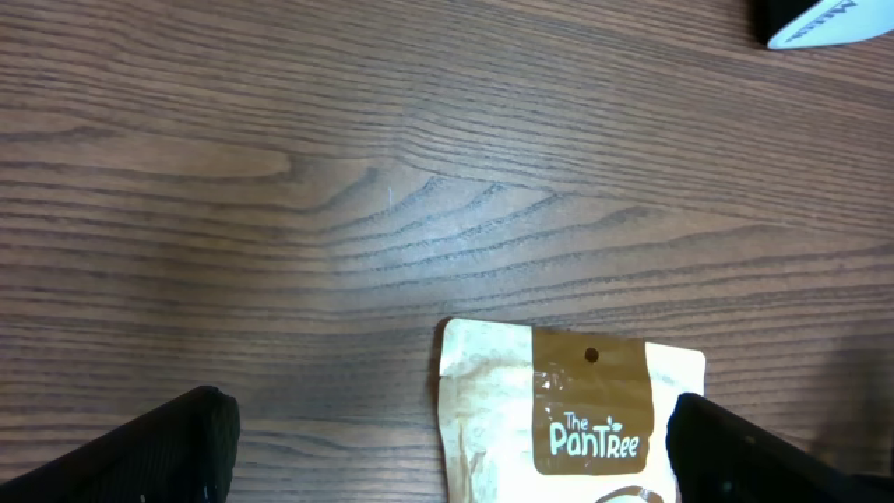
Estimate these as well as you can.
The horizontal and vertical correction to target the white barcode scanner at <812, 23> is 188 millimeters right and 76 millimeters up.
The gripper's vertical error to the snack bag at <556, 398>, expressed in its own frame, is 83 millimeters down.
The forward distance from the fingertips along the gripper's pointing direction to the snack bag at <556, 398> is 91 millimeters.
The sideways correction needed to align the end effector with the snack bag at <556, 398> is 52 millimeters right.
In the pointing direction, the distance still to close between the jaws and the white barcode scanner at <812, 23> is 191 millimeters.
